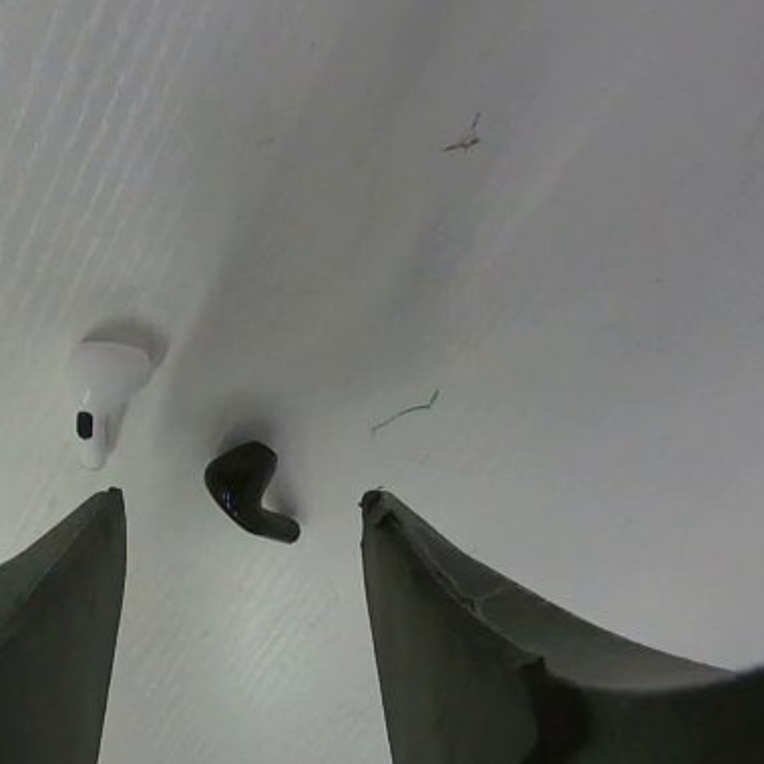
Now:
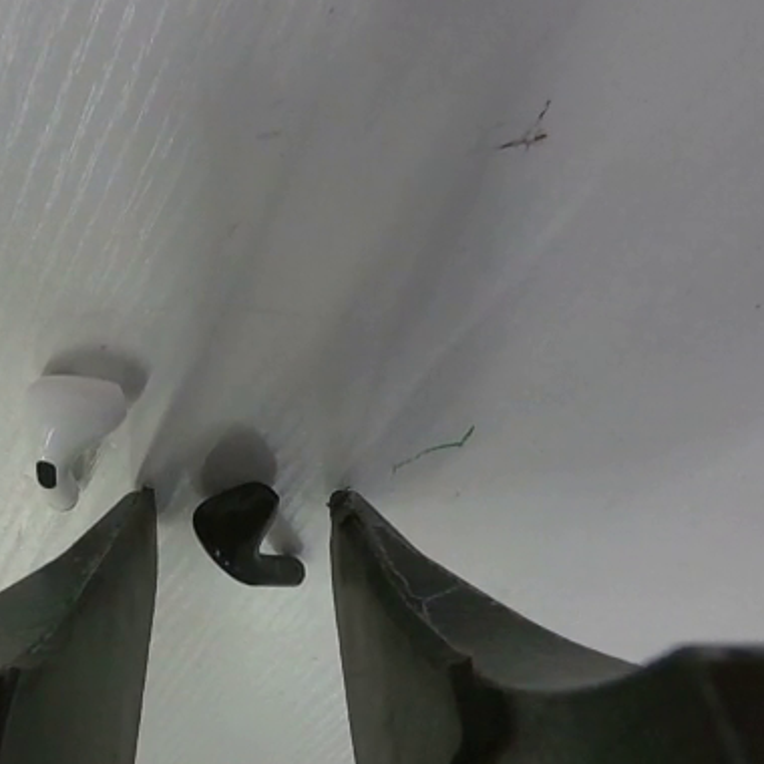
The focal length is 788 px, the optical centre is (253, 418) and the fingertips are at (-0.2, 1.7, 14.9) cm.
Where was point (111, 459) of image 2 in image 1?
[135, 423]
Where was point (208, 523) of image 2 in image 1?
[216, 479]
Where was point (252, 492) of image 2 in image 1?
[253, 451]
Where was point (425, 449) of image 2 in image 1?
[398, 412]
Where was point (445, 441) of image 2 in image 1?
[415, 404]
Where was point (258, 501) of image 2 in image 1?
[259, 460]
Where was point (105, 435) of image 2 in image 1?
[132, 398]
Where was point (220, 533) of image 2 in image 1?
[227, 486]
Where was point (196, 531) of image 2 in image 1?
[206, 485]
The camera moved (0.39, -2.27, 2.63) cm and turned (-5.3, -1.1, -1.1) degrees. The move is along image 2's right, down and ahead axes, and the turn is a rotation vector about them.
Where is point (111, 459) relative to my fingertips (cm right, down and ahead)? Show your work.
Same point in image 1: (135, 423)
Lens distortion: small
With the camera's turn undone = (135, 423) rotated by (5.3, 1.1, 1.1) degrees = (151, 348)
Parallax in y = 348 − 459 = -111 px
Pixels from centre = 348 − 418 = -70 px
Depth = (focal length × move down − pixels from centre × move ahead) ÷ parallax = (788 × (-2.27) − (-70) × 2.63) ÷ (-111) = (-1788.76 − (-184.1)) ÷ (-111) = -1604.66 ÷ (-111) = 14.5 cm
Right of the camera = (x − centre x) × depth ÷ focal length = (111 − 253) × 14.5 ÷ 788 = -2.6 cm
Down from the camera = (y − centre y) × depth ÷ focal length = (459 − 418) × 14.5 ÷ 788 = 0.8 cm
Offset = (right, down, depth) − fingertips = (-2.6, 0.8, 14.5) − (-0.2, 1.7, 14.9) = (-2.4, -0.9, -0.4) cm
Between the fingers? maybe
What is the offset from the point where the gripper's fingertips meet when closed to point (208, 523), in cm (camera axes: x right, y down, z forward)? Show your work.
Same point in image 1: (216, 479)
Lens distortion: small
With the camera's turn undone = (216, 479) rotated by (5.3, 1.1, 1.1) degrees = (231, 405)
Parallax in y = 405 − 523 = -118 px
Pixels from centre = 405 − 418 = -13 px
Depth = (focal length × move down − pixels from centre × move ahead) ÷ parallax = (788 × (-2.27) − (-13) × 2.63) ÷ (-118) = (-1788.76 − (-34.19)) ÷ (-118) = -1754.57 ÷ (-118) = 14.9 cm
Right of the camera = (x − centre x) × depth ÷ focal length = (208 − 253) × 14.9 ÷ 788 = -0.9 cm
Down from the camera = (y − centre y) × depth ÷ focal length = (523 − 418) × 14.9 ÷ 788 = 2.0 cm
Offset = (right, down, depth) − fingertips = (-0.9, 2.0, 14.9) − (-0.2, 1.7, 14.9) = (-0.7, 0.3, 0.0) cm
Between the fingers? yes
